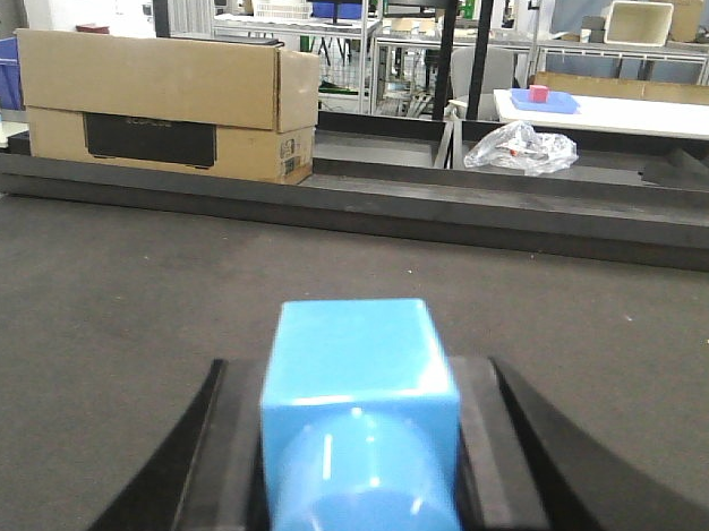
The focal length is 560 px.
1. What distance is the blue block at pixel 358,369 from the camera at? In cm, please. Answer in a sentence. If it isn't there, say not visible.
The blue block at pixel 358,369 sits about 9.3cm away.
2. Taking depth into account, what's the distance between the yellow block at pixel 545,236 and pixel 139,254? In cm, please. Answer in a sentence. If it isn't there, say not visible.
not visible
